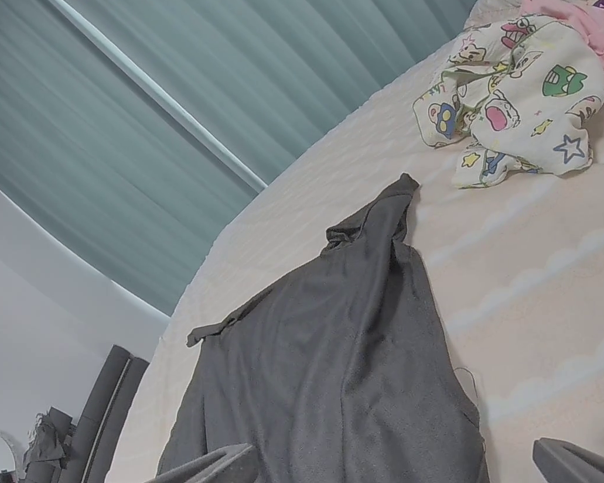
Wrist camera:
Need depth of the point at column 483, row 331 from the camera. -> around 17.7 centimetres
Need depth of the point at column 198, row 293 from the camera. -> around 108.7 centimetres
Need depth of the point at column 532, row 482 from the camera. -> around 9.0 centimetres
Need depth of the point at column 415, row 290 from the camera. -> around 25.3 centimetres
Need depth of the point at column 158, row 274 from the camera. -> around 239.1 centimetres
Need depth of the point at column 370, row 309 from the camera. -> around 25.8 centimetres
